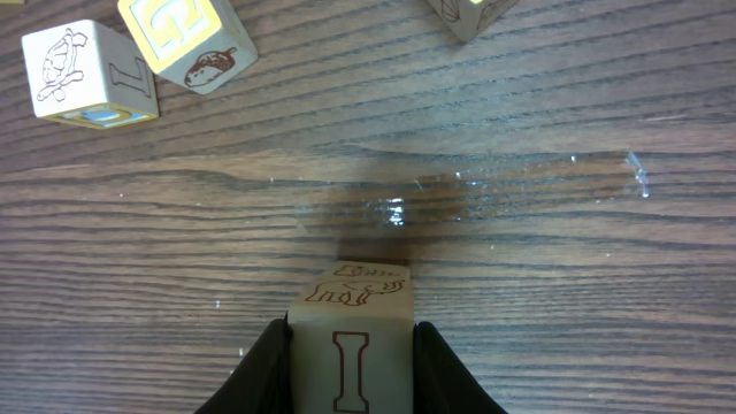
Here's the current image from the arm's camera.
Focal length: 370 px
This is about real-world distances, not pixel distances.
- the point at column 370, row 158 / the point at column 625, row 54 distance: 3.9 in
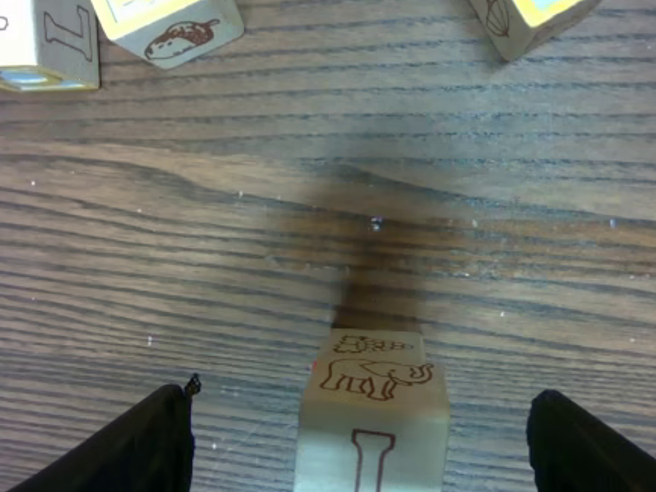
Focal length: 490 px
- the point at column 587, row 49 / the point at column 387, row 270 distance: 3.6 in
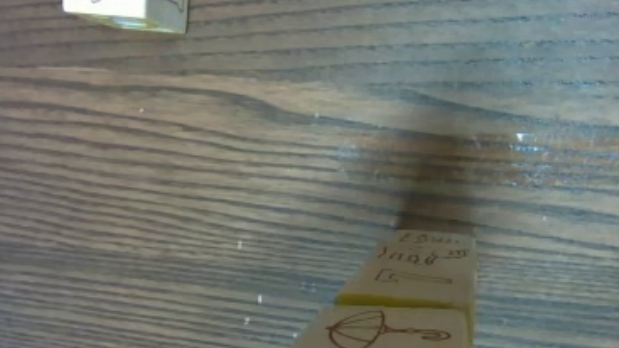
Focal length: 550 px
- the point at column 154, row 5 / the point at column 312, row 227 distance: 3.7 in
